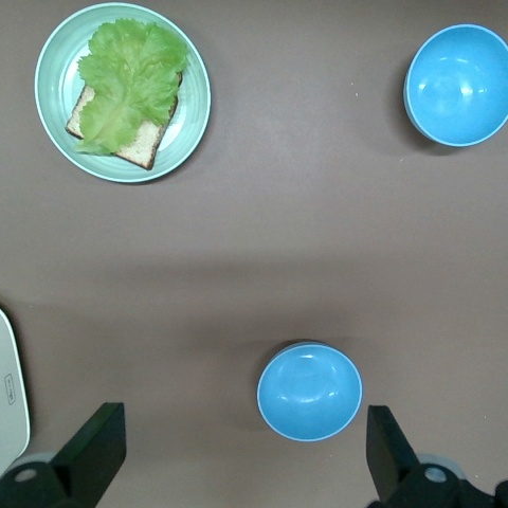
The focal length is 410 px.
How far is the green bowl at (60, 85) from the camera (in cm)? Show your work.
True size ~ 19.9 cm
Edges: (41, 52), (202, 133)
Size in pixels = sqrt((202 - 41)**2 + (133 - 52)**2) = 180 px
Distance from the camera = focal length * true size / size in pixels = 410 * 19.9 / 180 = 45.3 cm
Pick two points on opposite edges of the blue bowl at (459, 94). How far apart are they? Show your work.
True size ~ 13.7 cm
Edges: (461, 24), (461, 146)
Size in pixels = 146 - 24 = 122 px
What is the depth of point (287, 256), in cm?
54.2
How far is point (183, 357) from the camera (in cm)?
55.6
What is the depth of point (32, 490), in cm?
9.7
